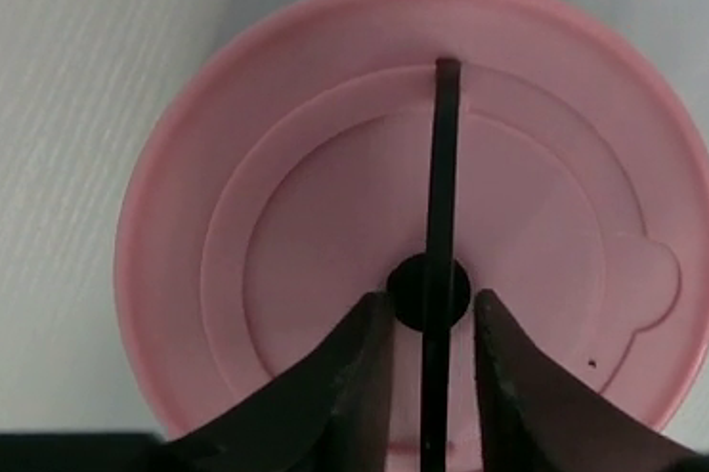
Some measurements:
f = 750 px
The gripper's remaining advance to be level with the pink round lid located at 274,203 is one centimetre.
The sideways correction needed to align the end effector with the pink round lid located at 274,203 is three centimetres left.
